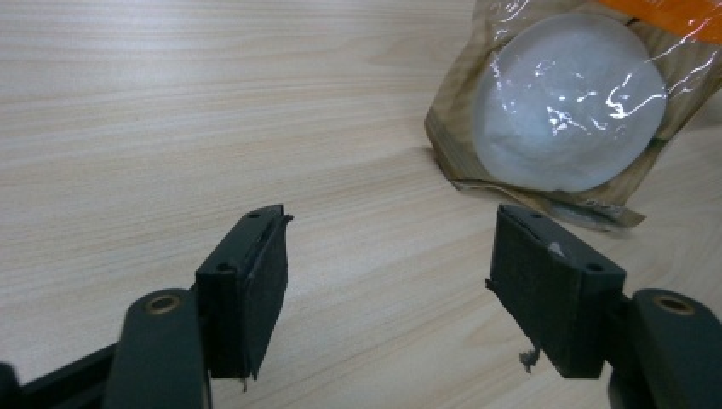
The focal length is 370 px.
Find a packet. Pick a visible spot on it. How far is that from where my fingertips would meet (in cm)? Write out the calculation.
Where the fingertips would meet: pixel (392, 229), depth ≈ 11.4 cm
Packet: pixel (566, 103), depth ≈ 18.1 cm
Ahead = object depth − fingertip depth = 18.1 − 11.4 = 6.7 cm
Right of the fingertips ≈ 9.1 cm
Down from the fingertips ≈ -5.7 cm
Total distance = √(ahead² + right² + down²) = √(6.7² + 9.1² + (-5.7)²) = 12.7 cm
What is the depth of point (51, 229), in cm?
12.9
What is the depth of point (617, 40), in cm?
16.9
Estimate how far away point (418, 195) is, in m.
0.19
